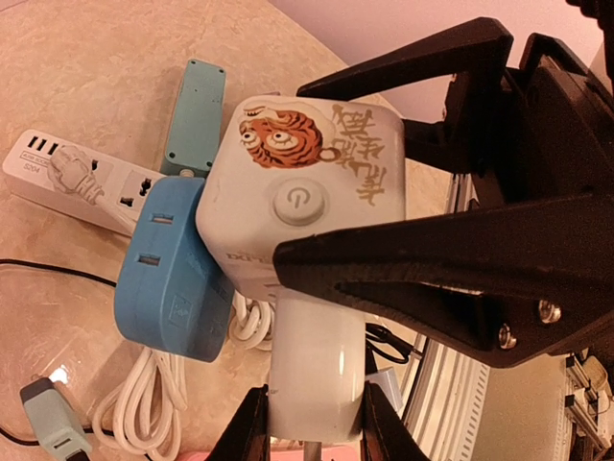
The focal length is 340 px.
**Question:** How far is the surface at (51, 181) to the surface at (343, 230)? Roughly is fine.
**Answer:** 250 mm

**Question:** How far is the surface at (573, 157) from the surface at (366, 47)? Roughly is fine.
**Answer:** 654 mm

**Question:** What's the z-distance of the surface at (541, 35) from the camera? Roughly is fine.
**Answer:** 87 mm

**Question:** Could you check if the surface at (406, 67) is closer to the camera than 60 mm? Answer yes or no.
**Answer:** no

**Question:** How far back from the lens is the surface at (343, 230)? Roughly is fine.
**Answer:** 73 mm

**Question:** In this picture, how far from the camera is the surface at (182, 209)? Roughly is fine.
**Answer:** 93 mm

